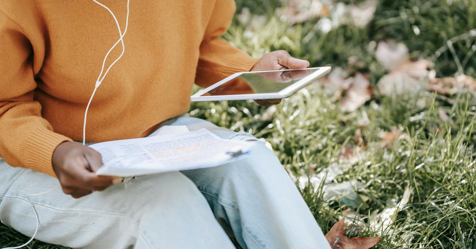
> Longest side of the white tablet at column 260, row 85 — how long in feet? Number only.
0.9
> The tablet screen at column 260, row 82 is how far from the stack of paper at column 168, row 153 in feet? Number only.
0.8
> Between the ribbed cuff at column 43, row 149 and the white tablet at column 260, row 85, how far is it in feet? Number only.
1.3
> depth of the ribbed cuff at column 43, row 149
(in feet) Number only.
3.8
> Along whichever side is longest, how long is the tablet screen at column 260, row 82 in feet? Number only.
0.7
